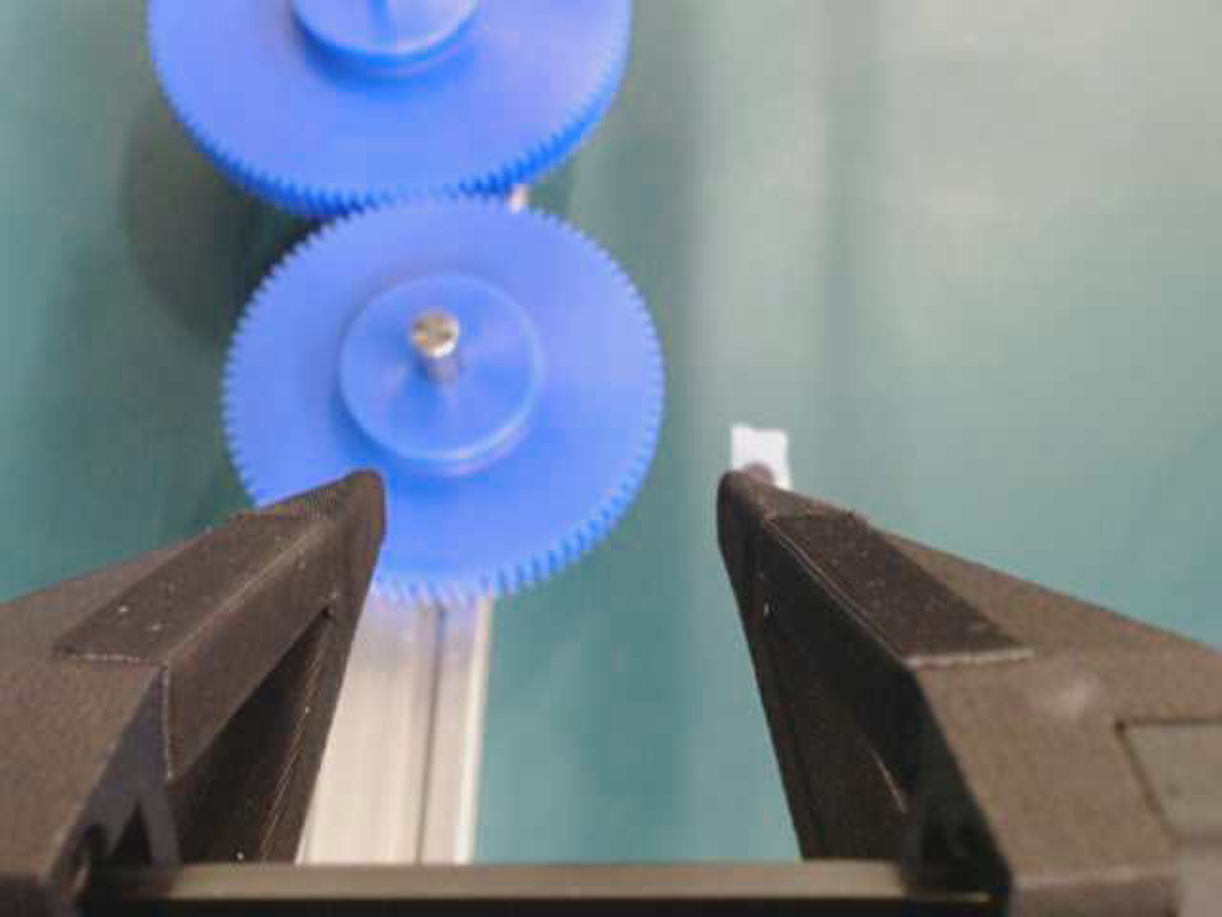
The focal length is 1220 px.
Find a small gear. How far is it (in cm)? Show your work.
Pixel: (337, 106)
Endpoints: (172, 108), (608, 108)
Span in pixels = 608 − 172 = 436 px
Physical span ≈ 13.3 cm
Depth = focal length × physical span ÷ span in pixels = 1220 × 13.3 ÷ 436 = 37.2 cm
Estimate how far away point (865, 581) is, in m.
0.117
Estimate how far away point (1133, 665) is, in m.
0.094
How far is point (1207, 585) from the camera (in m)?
0.358
